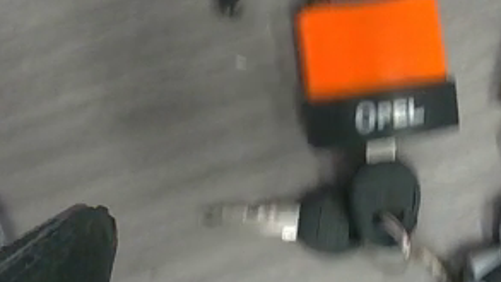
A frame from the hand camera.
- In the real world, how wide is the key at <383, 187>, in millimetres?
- about 23 millimetres
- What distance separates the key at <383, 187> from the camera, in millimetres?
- about 207 millimetres
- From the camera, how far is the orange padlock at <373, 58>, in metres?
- about 0.196 metres
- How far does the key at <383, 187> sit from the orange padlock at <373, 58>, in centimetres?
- about 4.0 centimetres
